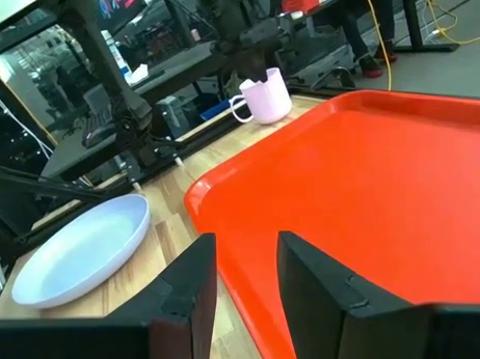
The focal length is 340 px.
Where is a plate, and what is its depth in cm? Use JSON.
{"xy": [89, 248], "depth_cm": 60.5}
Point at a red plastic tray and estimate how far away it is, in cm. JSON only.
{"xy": [397, 174], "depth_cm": 37.7}
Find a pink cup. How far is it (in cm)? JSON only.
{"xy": [265, 97], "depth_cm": 67.4}
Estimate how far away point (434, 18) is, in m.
3.140
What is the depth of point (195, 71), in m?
1.156
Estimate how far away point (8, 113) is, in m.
3.614
